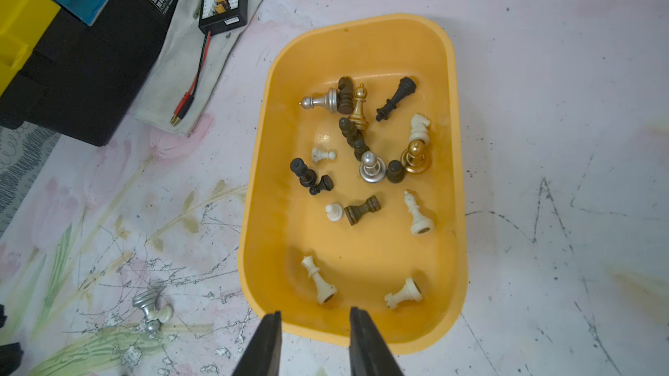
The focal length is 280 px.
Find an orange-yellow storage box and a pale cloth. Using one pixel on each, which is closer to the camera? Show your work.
Orange-yellow storage box: at (369, 52), depth ≈ 27.6 cm
Pale cloth: at (190, 69), depth ≈ 39.4 cm
Depths: 27.6 < 39.4
Closer to the camera: orange-yellow storage box
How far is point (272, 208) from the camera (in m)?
0.262
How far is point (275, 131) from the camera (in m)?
0.271
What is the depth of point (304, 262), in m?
0.255
